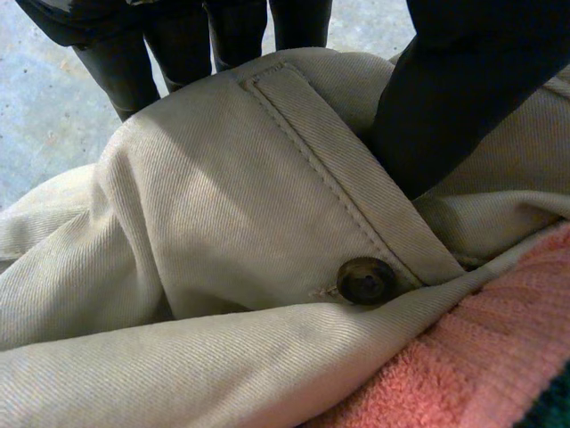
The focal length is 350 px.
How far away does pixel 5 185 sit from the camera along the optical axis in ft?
1.39

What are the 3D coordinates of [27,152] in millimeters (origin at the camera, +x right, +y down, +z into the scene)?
(-320, -79, 428)

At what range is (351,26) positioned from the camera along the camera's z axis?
45.7 cm

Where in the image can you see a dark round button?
(365, 281)

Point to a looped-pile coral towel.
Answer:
(481, 358)

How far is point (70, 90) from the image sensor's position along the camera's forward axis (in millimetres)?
434

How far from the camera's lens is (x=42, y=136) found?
16.91 inches

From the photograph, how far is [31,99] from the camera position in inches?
16.96

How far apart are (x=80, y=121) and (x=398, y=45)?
42.0cm

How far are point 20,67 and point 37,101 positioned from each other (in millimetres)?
48

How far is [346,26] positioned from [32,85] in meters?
0.41

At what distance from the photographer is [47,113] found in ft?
1.41

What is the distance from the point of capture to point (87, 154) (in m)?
0.43

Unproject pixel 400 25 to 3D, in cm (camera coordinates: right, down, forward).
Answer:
(15.2, -25.5, 46.1)

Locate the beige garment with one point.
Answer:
[223, 197]

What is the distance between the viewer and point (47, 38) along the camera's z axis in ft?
1.43
